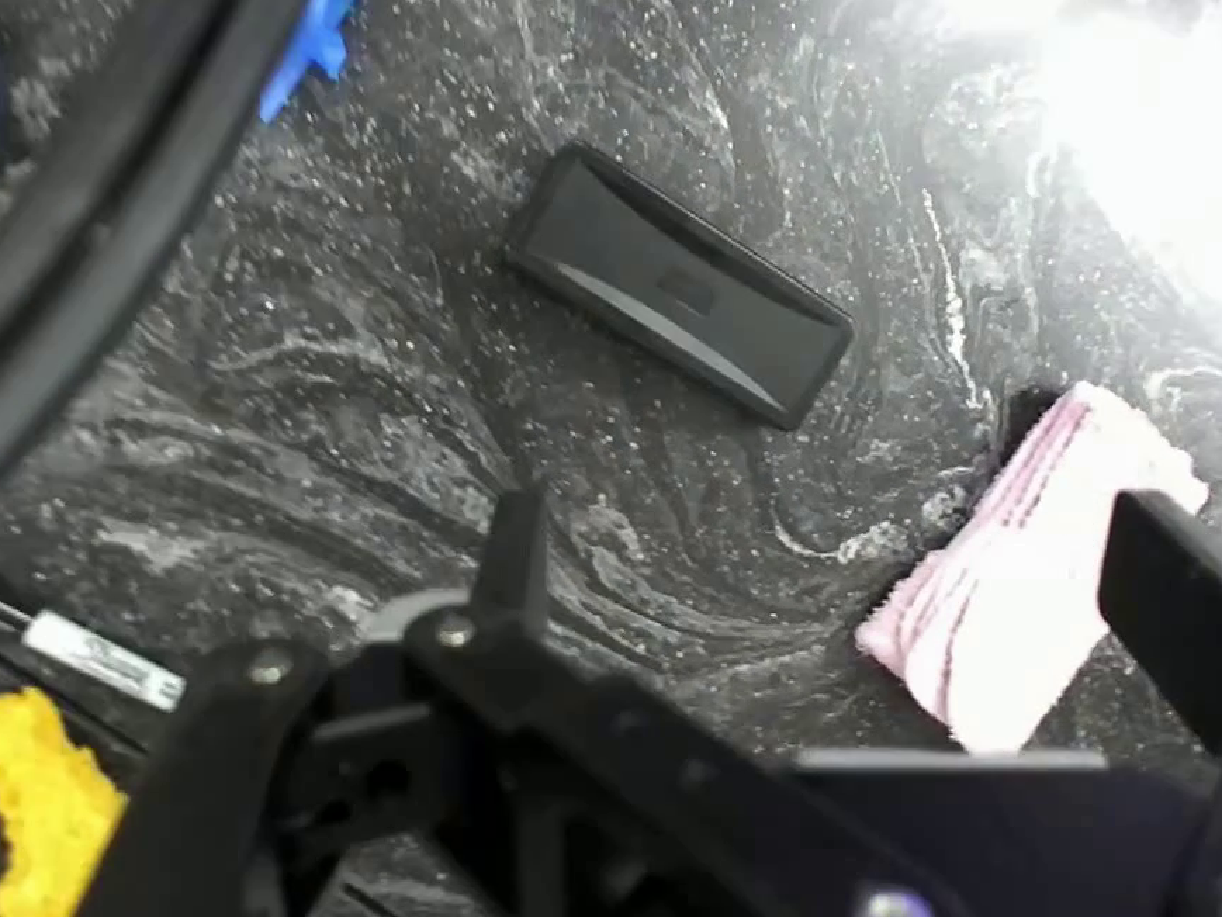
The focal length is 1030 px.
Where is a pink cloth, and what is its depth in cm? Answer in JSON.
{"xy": [986, 630], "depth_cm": 39.6}
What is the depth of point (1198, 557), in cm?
13.3
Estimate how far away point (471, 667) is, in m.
0.11
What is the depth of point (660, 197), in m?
0.38
